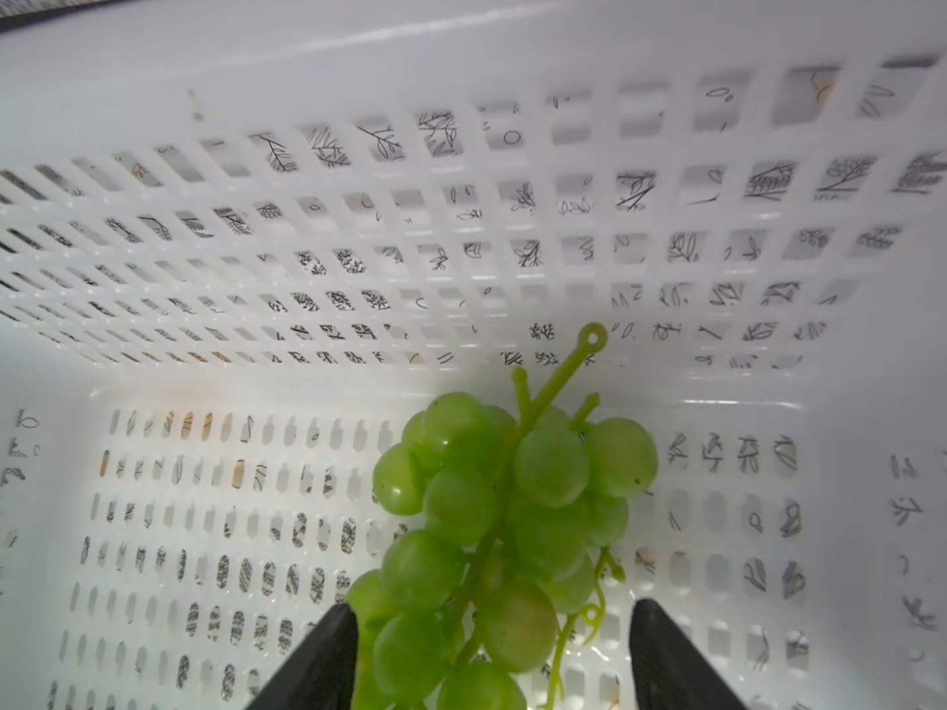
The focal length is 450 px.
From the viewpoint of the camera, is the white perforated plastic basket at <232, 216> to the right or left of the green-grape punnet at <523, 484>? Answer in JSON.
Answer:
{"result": "left"}
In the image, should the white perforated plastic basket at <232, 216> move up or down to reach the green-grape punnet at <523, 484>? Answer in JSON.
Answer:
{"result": "down"}
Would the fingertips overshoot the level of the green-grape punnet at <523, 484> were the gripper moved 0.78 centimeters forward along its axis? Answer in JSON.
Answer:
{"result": false}
